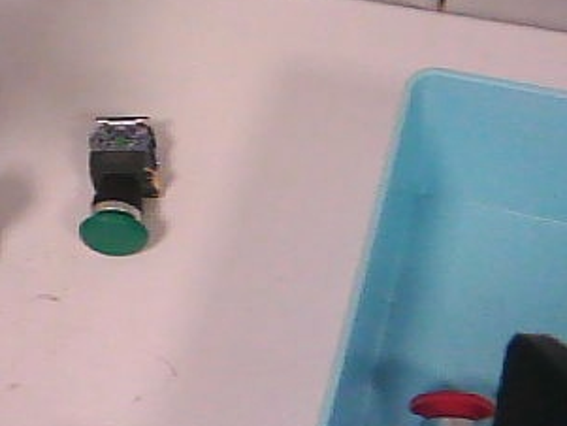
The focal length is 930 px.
I'd like the distance from the camera to point (547, 306). (in millimeters) Digits only. 494
Let me know whether point (552, 157) is farther from the camera than 280mm. (yes/no) Yes.
please estimate depth for point (98, 93)
(in millimeters) Digits only. 584
Need to know the nearer one: point (507, 391) or point (23, 409). point (507, 391)
Quick one: point (46, 159) or point (189, 423), which is farther out from the camera? point (46, 159)
What's the spatial distance between point (552, 157) and point (189, 423), in millimeters? Digits only. 225
